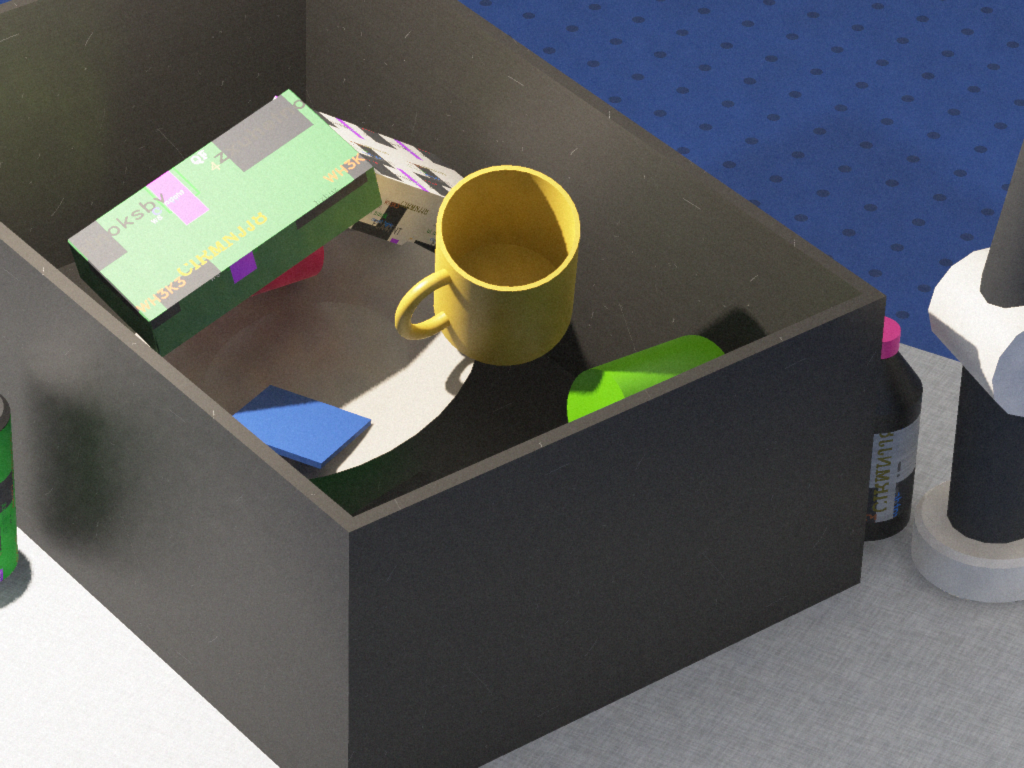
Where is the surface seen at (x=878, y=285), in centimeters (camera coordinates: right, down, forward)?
(34.8, -9.4, 406.0)

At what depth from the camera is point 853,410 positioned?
2.613 metres

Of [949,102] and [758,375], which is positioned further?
[949,102]

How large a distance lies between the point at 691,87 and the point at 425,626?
1.953m

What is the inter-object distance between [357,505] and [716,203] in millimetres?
308

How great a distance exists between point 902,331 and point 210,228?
1476 mm

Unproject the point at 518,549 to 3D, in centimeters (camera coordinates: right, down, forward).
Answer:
(0.4, 9.6, 247.5)

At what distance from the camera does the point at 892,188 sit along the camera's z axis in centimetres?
419.9

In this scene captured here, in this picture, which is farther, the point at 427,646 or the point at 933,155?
the point at 933,155

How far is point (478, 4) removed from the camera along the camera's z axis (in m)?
4.469

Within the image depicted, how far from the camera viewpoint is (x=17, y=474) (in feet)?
8.867

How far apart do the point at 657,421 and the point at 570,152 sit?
1.110ft

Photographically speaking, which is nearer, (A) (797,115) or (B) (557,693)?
(B) (557,693)

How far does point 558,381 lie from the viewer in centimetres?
287.1

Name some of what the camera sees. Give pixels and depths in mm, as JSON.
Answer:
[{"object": "mug", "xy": [500, 267], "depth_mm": 2693}]

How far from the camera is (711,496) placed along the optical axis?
2.565 m

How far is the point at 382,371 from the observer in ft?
8.859

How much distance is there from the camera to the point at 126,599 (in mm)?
2637
